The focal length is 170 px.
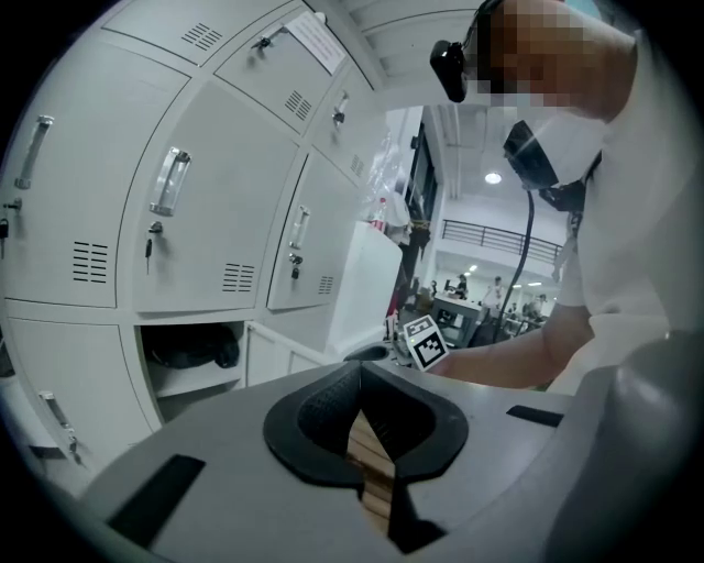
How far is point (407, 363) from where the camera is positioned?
26.7cm

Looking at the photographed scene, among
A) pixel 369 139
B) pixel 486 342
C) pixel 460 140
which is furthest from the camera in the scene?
pixel 460 140

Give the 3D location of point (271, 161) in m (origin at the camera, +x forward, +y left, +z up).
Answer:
(0.297, 0.189, 0.266)

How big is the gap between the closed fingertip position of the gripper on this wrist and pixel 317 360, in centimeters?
24.4

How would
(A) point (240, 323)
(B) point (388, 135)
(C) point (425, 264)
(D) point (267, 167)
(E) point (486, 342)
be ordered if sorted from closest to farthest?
1. (D) point (267, 167)
2. (A) point (240, 323)
3. (B) point (388, 135)
4. (E) point (486, 342)
5. (C) point (425, 264)

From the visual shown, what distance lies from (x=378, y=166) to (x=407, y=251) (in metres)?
0.955

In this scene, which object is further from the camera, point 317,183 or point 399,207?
point 399,207

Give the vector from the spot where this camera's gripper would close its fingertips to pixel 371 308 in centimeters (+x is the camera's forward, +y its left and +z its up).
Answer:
(73.3, -6.8, -8.8)

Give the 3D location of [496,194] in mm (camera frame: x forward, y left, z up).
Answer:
(4176, -4651, 2893)

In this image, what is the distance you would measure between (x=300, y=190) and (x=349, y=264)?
1.063ft

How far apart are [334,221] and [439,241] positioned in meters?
5.761

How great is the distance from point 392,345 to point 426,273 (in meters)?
5.134

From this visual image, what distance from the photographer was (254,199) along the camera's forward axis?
0.298 metres

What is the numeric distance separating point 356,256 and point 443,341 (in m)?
0.438

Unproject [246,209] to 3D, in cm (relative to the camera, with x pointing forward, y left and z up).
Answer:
(29.1, 22.5, 14.7)

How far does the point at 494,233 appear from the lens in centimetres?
444.5

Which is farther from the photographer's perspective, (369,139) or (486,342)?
(486,342)

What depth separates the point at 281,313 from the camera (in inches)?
17.28

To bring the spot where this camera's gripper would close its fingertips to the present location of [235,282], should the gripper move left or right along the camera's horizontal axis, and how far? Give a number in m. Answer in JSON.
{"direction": "left", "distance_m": 0.267}

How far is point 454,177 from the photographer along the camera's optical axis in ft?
14.099

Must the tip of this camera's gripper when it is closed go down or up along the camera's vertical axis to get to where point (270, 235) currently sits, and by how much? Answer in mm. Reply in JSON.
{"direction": "up", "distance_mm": 159}

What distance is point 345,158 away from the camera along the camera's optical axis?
48.2 cm

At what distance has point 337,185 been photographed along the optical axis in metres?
0.487

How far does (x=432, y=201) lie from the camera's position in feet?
15.339

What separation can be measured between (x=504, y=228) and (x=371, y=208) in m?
5.990

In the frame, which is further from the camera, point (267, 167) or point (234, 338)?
point (234, 338)

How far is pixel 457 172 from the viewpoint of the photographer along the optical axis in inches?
159.11
